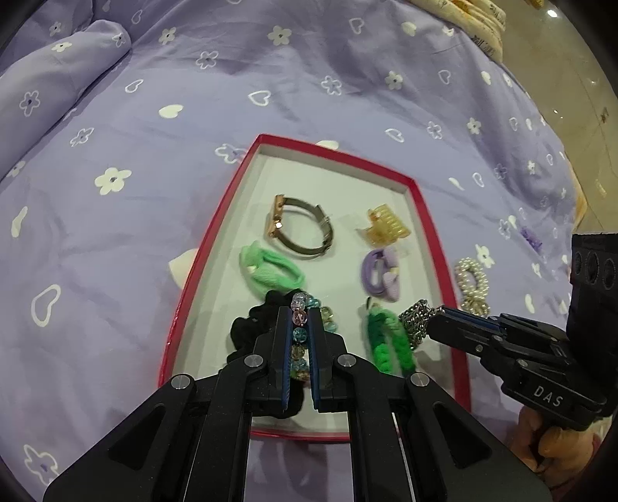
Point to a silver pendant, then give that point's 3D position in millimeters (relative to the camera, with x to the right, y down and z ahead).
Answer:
(471,282), at (216, 35, 239)

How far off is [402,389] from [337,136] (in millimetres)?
355

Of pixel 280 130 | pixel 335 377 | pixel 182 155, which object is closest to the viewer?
pixel 335 377

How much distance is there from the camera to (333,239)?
0.735 feet

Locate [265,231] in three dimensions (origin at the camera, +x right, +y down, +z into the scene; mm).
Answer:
(-29, -21, 210)

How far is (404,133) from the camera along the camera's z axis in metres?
0.38

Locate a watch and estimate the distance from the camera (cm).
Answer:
(301,228), 22.3 cm

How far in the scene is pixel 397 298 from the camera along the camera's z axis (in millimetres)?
198

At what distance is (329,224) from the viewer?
0.22m

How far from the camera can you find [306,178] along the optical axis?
268 mm

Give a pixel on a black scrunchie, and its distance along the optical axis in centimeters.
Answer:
[251, 328], 14.0 centimeters

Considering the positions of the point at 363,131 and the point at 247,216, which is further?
the point at 363,131

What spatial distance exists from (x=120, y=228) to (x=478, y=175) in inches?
25.59

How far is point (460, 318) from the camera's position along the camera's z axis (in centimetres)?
12.4

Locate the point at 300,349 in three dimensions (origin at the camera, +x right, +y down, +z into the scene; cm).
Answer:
(0.1, 5.0, 11.9)

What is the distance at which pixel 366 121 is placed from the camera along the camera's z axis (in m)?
0.36

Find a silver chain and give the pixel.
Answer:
[415,322]

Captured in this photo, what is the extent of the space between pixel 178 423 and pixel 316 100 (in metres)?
0.43

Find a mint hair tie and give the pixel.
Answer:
[270, 268]

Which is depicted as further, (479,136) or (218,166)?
(479,136)

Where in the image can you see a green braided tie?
(386, 340)

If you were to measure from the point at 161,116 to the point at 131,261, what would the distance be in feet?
0.77

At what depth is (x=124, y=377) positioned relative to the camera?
10.7cm
